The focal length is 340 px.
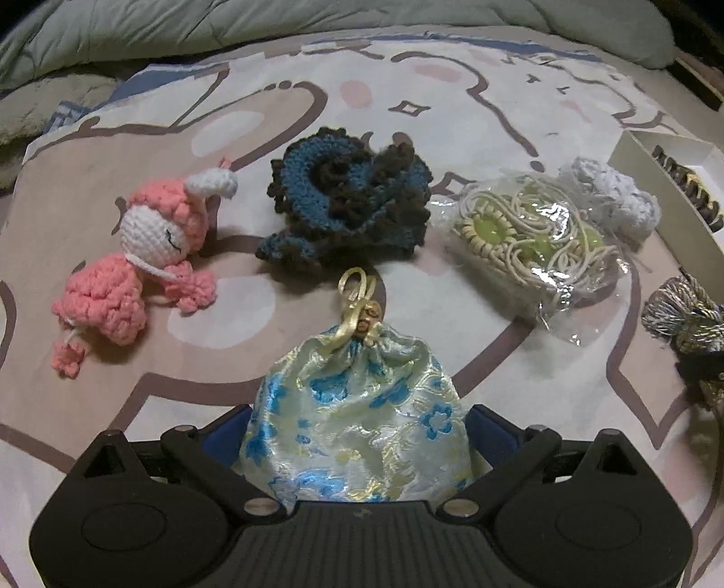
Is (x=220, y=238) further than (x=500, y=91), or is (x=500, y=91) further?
(x=500, y=91)

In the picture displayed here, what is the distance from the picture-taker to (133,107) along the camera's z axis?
0.231 meters

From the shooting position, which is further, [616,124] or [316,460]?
[616,124]

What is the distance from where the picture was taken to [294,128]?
22.4 cm

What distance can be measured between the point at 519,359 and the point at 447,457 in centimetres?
6.8

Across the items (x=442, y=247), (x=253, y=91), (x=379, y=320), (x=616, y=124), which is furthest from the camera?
(x=616, y=124)

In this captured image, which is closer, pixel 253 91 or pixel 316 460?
pixel 316 460

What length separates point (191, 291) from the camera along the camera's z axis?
162mm

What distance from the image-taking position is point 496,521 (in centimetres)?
5.4

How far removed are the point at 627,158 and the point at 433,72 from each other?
0.207 meters

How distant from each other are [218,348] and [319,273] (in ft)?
0.207

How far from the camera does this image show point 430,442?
0.115m

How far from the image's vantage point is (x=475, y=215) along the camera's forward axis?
0.160 meters

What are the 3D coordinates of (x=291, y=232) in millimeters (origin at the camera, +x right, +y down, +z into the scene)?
(-33, -46, 151)

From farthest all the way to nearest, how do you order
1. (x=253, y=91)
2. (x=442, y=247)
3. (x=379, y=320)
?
(x=253, y=91)
(x=442, y=247)
(x=379, y=320)

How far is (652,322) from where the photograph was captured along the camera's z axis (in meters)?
0.160

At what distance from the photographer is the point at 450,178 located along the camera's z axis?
20.2cm

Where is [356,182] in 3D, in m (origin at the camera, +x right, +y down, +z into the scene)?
(-0.003, -0.068, 0.145)

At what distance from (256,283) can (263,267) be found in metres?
0.010

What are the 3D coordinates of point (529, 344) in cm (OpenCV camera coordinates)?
(8.4, 0.7, 15.6)

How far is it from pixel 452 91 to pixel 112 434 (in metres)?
0.348

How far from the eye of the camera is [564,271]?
13.6 centimetres

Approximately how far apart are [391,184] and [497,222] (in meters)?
0.057
